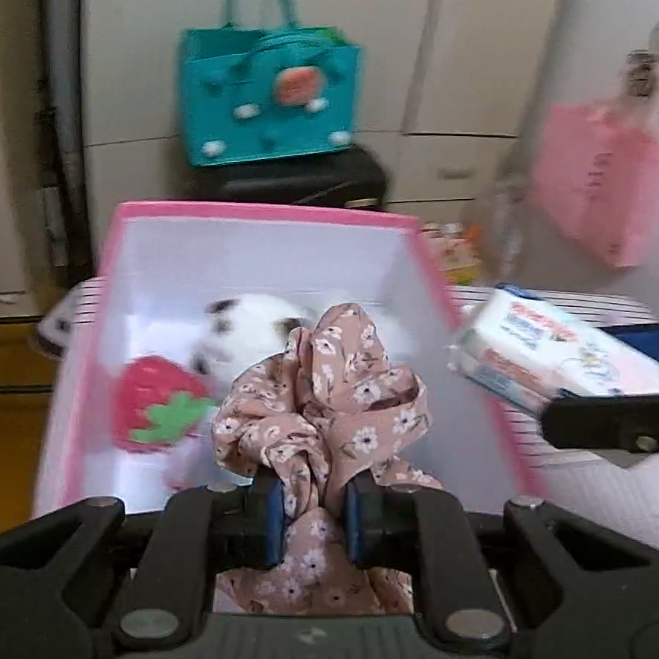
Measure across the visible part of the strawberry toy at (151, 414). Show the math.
True size ~ 6.1 cm
Edge pixels: (131, 452), (179, 365)
Size in pixels = sqrt((179 - 131)**2 + (452 - 365)**2) = 99 px
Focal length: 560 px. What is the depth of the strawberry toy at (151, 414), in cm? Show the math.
Distance from the camera = focal length * true size / size in pixels = 560 * 6.1 / 99 = 34.5 cm
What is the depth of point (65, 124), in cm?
103.4
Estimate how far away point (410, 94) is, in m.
1.117
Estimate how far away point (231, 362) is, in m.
0.331
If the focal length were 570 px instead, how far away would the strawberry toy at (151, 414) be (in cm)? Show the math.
Distance from the camera = focal length * true size / size in pixels = 570 * 6.1 / 99 = 35.1 cm
